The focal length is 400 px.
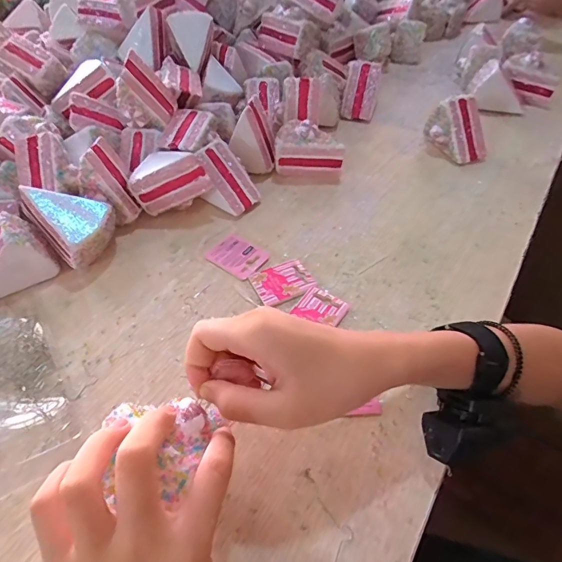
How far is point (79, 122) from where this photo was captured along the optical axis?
0.494m

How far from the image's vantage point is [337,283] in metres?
0.421

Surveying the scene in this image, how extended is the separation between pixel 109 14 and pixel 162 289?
0.498 metres

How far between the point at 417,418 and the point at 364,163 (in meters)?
0.365

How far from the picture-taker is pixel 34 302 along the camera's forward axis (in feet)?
1.320

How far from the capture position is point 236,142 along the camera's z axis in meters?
0.512

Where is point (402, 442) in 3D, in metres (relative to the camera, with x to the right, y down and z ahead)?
(0.094, 0.126, 0.312)

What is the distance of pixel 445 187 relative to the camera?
0.519 m

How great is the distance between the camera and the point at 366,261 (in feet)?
1.435

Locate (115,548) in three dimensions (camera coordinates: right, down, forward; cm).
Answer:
(-7.4, 11.9, 17.8)

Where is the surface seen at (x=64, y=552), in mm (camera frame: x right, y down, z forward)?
(-98, 123, 181)

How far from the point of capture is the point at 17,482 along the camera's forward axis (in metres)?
0.290

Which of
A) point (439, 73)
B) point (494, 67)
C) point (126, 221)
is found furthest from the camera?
point (439, 73)

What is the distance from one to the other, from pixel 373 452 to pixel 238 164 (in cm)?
35.5

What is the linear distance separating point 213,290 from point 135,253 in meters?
0.106

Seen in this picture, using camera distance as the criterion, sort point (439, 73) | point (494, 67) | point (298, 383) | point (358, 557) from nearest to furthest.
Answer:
point (298, 383), point (358, 557), point (494, 67), point (439, 73)

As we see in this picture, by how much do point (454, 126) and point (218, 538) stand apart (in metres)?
0.547

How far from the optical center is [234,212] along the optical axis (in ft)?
1.582

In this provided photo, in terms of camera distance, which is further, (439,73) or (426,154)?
(439,73)

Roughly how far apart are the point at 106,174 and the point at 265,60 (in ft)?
1.154

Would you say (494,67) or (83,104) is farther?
(494,67)

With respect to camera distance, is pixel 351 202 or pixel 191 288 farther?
pixel 351 202

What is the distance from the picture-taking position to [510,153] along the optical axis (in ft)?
1.850
